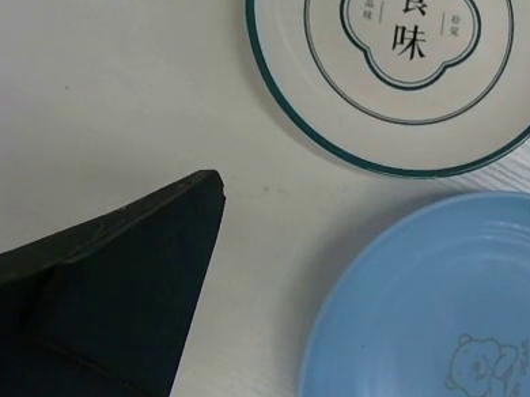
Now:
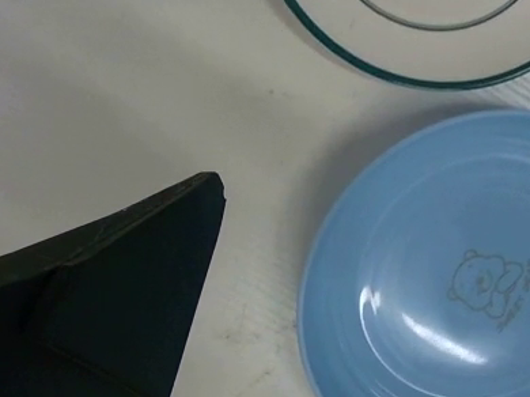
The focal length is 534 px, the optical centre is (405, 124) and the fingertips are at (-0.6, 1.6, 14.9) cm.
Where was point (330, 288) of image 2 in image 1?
[328, 384]
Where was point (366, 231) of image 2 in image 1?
[361, 321]
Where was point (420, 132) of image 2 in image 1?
[409, 217]
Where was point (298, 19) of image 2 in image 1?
[290, 119]
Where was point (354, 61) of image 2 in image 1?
[342, 155]
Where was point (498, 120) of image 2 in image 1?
[481, 202]
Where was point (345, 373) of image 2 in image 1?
out of view
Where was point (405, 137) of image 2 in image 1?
[395, 223]
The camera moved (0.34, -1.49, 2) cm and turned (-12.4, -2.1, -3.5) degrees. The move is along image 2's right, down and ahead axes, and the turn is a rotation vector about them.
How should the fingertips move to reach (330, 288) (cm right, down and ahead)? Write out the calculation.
Same point in image 1: (328, 384)
Lens distortion: small
With the camera's turn undone = (328, 384) rotated by (12.4, 2.1, 3.5) degrees = (342, 248)
Shift in y = 248 - 288 = -40 px
Pixels from centre = 248 - 124 = 124 px
Depth = (focal length * move down - pixels from centre * move ahead) / shift = (534 * (-1.49) - 124 * 2) / (-40) = (-795.66 - 248) / (-40) = -1043.66 / (-40) = 26.1 cm
Right of the camera = (x - centre x) * depth / focal length = (330 - 405) * 26.1 / 534 = -3.7 cm
Down from the camera = (y - centre y) * depth / focal length = (288 - 124) * 26.1 / 534 = 8.0 cm
From the fingertips = (right, down, depth) - fingertips = (-3.7, 8.0, 26.1) - (-0.6, 1.6, 14.9) = (-3.1, 6.4, 11.2) cm
If I closed now, would that point be between the fingertips? no
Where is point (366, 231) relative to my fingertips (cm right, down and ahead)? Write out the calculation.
Same point in image 1: (361, 321)
Lens distortion: small
With the camera's turn undone = (361, 321) rotated by (12.4, 2.1, 3.5) degrees = (375, 195)
Shift in y = 195 - 231 = -36 px
Pixels from centre = 195 - 124 = 71 px
Depth = (focal length * move down - pixels from centre * move ahead) / shift = (534 * (-1.49) - 71 * 2) / (-36) = (-795.66 - 142) / (-36) = -937.66 / (-36) = 26.0 cm
Right of the camera = (x - centre x) * depth / focal length = (366 - 405) * 26.0 / 534 = -1.9 cm
Down from the camera = (y - centre y) * depth / focal length = (231 - 124) * 26.0 / 534 = 5.2 cm
From the fingertips = (right, down, depth) - fingertips = (-1.9, 5.2, 26.0) - (-0.6, 1.6, 14.9) = (-1.3, 3.6, 11.1) cm
If I closed now, would that point be between the fingertips? no
